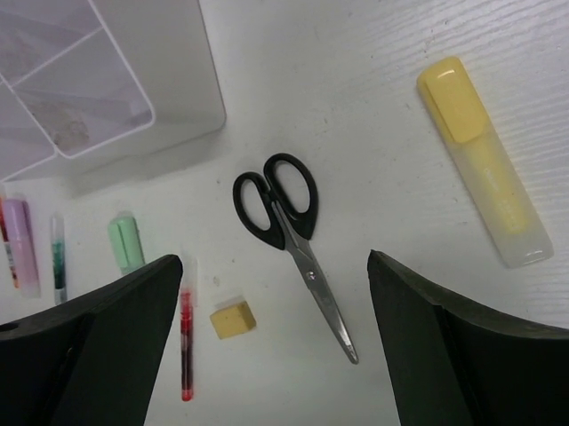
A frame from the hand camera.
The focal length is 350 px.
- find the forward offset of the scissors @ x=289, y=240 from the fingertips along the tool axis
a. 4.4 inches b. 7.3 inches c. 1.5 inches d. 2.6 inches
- d
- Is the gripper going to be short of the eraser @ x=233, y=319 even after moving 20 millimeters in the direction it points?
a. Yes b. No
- a
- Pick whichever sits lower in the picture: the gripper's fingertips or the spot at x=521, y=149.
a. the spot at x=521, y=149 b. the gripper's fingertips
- b
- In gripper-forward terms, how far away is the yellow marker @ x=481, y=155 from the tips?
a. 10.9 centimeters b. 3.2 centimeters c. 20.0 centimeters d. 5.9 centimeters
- d
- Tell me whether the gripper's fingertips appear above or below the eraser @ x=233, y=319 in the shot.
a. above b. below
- a
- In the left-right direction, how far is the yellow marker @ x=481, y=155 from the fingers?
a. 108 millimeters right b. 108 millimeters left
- a
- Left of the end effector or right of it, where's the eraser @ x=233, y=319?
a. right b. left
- b
